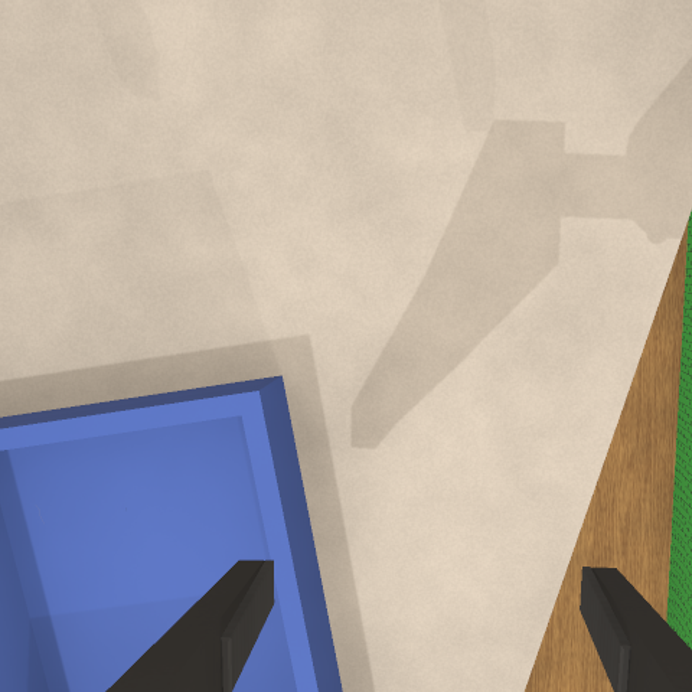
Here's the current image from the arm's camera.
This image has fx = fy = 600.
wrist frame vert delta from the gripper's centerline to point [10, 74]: up 12.3 cm
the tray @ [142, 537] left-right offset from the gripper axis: left 8.5 cm
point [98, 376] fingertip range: 11.3 cm
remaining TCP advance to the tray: 4.1 cm
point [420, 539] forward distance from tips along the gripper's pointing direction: 4.2 cm
